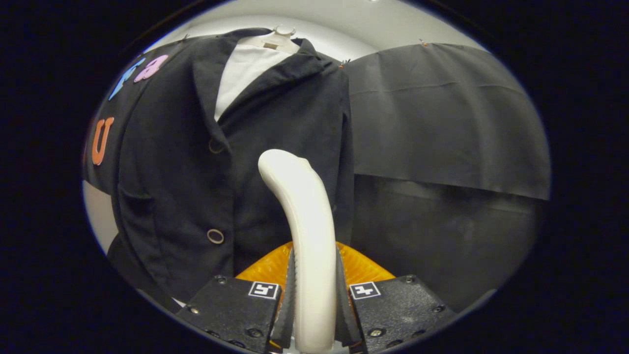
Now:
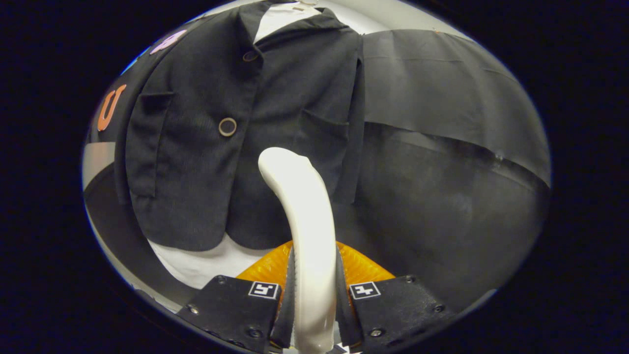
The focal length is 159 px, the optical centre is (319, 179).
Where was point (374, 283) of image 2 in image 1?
on the gripper
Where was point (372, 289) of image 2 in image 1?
on the gripper
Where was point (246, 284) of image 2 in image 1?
on the gripper
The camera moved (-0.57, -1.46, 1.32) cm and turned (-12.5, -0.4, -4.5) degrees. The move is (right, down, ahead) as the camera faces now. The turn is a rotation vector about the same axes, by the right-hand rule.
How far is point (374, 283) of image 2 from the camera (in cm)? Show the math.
Match in image 1: it moves with the camera, so can't triangulate
Estimated depth ≈ 6.3 cm
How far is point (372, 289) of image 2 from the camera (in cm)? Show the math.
Match in image 1: it moves with the camera, so can't triangulate
Estimated depth ≈ 5.8 cm
